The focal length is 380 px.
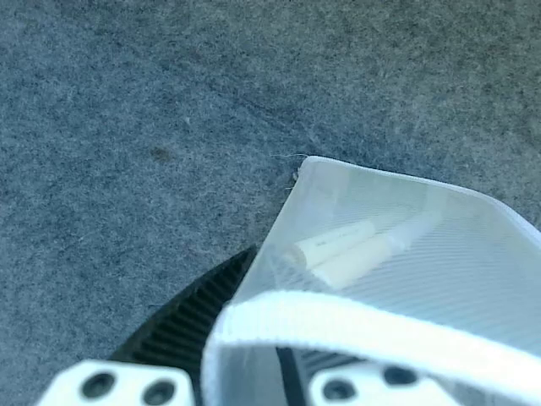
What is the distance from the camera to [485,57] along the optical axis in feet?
0.750

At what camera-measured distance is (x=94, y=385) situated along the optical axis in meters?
0.073

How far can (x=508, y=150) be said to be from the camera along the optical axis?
0.230m

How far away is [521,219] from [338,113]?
124 mm

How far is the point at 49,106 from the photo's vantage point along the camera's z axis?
0.759 feet

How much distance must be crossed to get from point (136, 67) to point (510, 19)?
0.227 metres

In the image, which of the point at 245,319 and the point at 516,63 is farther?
the point at 516,63

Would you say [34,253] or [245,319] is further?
[34,253]

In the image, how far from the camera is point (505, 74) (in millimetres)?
229

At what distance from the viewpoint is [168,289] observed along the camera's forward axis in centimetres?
23.4

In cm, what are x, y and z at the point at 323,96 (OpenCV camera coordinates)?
(3.2, -6.8, 23.0)

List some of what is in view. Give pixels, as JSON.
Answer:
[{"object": "pouch", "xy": [398, 279]}]

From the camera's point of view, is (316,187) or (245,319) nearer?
(245,319)

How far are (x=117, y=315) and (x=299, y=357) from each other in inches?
7.16

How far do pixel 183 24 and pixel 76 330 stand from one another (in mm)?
198

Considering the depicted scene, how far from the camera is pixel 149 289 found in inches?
9.23

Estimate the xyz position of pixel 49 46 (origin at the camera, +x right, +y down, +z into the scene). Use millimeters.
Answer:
(-134, -97, 230)

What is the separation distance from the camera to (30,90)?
0.759ft
